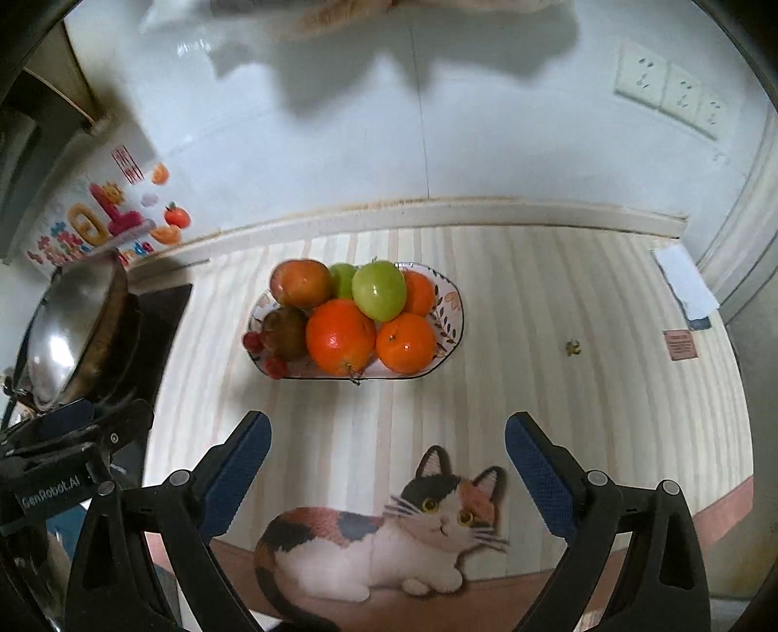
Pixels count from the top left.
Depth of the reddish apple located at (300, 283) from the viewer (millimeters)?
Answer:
The depth is 299 mm.
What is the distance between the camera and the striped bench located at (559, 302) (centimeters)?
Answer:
About 35.6 cm.
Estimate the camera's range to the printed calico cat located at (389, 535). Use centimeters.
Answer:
The camera is 25.5 cm from the printed calico cat located at (389, 535).
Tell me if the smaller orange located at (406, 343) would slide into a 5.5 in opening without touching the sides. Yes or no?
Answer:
Yes
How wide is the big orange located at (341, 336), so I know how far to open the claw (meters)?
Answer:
roughly 0.079 m
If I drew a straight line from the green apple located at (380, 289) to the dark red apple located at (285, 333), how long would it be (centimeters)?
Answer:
12.2 cm
